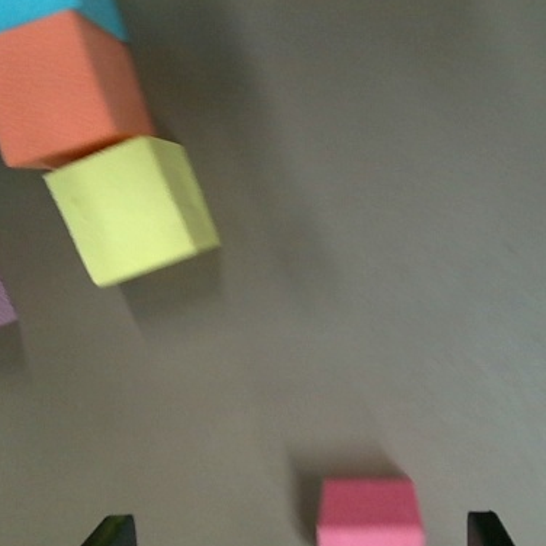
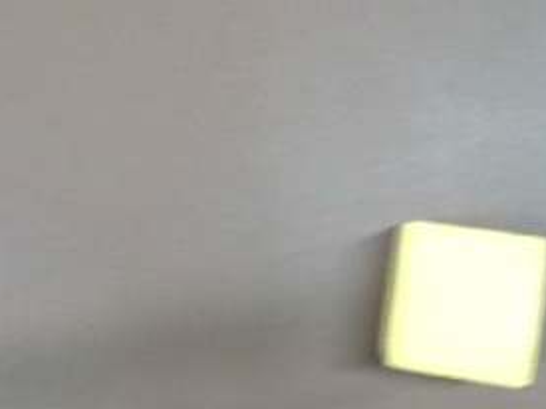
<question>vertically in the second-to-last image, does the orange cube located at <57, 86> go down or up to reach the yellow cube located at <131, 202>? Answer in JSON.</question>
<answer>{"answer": "down"}</answer>
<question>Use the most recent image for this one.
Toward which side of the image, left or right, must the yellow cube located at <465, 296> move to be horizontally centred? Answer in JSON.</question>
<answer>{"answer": "left"}</answer>
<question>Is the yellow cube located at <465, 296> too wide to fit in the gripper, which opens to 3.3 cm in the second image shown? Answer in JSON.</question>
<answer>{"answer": true}</answer>
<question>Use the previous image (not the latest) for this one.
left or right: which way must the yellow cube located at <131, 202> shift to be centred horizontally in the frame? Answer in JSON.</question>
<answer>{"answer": "right"}</answer>
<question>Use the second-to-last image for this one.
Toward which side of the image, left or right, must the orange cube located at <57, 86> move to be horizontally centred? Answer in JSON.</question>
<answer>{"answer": "right"}</answer>
